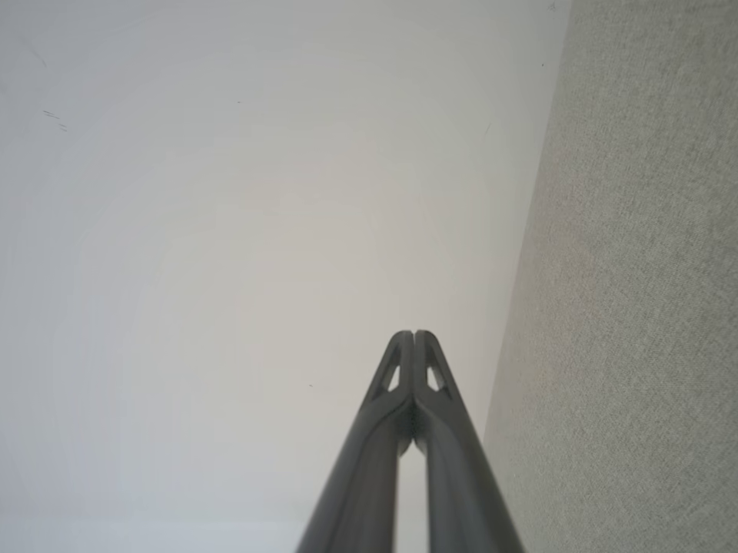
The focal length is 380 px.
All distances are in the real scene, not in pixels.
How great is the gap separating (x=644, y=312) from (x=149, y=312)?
67.7cm

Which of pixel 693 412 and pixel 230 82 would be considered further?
pixel 230 82

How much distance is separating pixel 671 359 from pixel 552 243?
6.06 inches

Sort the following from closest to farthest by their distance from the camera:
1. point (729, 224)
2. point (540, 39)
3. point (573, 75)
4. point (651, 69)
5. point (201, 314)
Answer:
point (729, 224) → point (651, 69) → point (573, 75) → point (540, 39) → point (201, 314)

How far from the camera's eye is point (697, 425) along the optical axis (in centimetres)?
14.4

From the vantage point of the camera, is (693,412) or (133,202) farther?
(133,202)

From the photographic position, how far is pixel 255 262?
24.07 inches

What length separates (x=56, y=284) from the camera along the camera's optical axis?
61.8cm

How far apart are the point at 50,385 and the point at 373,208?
64.1cm

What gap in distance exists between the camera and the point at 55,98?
50.7 cm

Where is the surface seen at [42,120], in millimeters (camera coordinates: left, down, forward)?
(420, -201, 518)

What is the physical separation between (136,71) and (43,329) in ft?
1.439

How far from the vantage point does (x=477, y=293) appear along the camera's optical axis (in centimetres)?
62.2

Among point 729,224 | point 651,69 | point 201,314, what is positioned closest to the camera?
point 729,224

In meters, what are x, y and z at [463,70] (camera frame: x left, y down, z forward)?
(-0.126, -0.277, 0.493)

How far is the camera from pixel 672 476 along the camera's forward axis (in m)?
0.158

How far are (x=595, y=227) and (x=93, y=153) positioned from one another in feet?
2.012

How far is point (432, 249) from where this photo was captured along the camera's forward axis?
1.939 feet

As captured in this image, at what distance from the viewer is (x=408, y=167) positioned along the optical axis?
0.547 m

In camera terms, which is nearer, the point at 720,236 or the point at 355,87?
the point at 720,236

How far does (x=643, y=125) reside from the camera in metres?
0.182

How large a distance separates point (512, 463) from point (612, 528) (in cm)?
19.8

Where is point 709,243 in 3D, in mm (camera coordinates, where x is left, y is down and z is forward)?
(-139, -13, 139)
